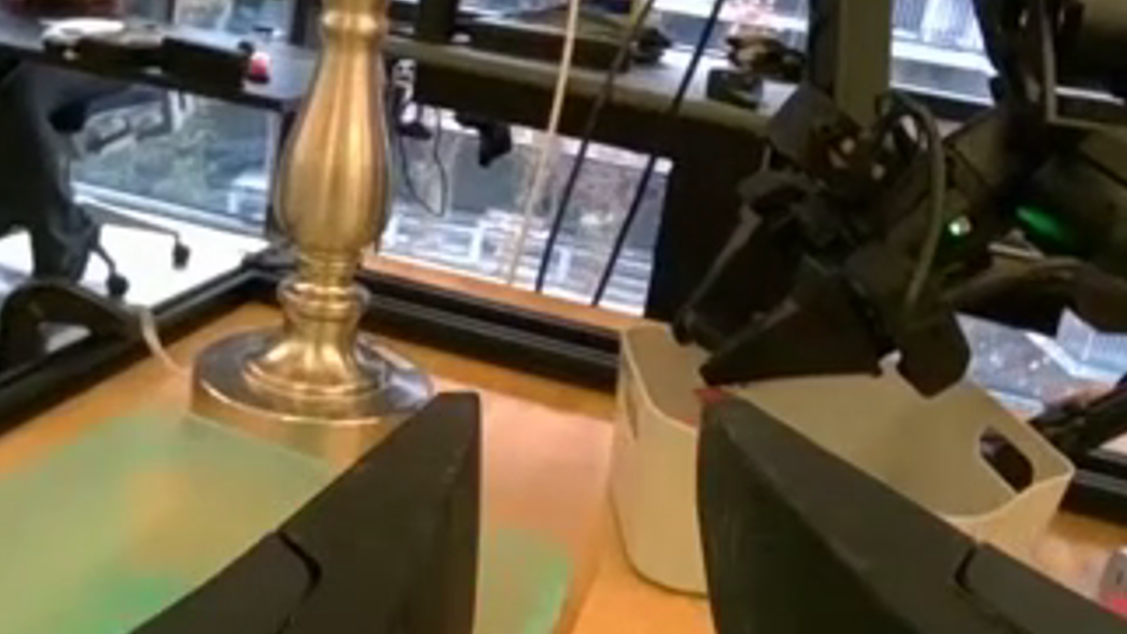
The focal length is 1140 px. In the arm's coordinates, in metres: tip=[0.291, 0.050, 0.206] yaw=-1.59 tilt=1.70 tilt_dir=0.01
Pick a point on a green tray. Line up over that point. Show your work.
Green tray: at (36, 565)
Spot straight below the gripper: below the image
Error right in the image ≈ -0.143 m
Error up in the image ≈ 0.281 m
Image right, in the arm's axes = (cos(yaw), sin(yaw)) = (cos(-1.59), sin(-1.59)) = (-0.019, -1.000)
Image up, in the arm's axes = (-sin(yaw), cos(yaw)) = (1.000, -0.019)
Move = error right × image right + error up × image up = -0.143 × (-0.019, -1.000) + 0.281 × (1.000, -0.019) = (0.284, 0.138) m
Target = tip + move = (0.291, 0.050) + (0.284, 0.138) = (0.575, 0.188) m
Length of the move = √(0.284² + 0.138²) = 0.316 m
Already lined up (within 0.02 m)? 0.316 ≥ 0.02, so no
